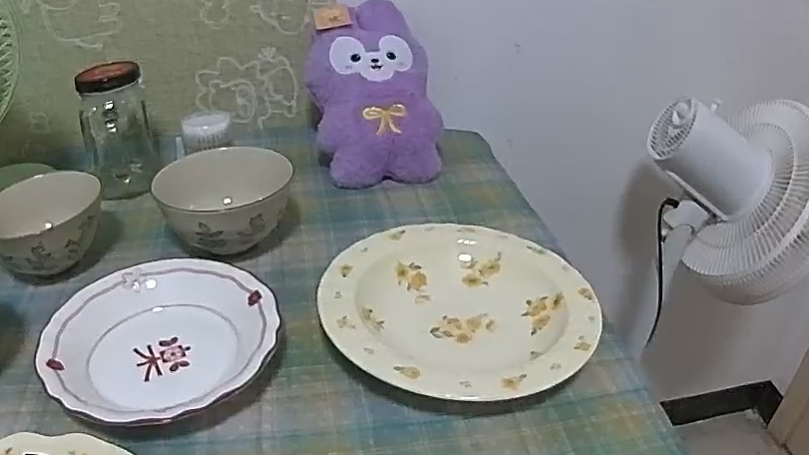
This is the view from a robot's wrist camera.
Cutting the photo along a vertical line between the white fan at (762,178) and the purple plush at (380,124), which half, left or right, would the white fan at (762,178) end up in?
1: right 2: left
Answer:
1: right
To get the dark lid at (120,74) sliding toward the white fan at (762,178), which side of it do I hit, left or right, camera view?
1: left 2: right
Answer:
1: left
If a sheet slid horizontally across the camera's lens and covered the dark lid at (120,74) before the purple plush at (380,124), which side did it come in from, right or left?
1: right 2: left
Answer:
2: left
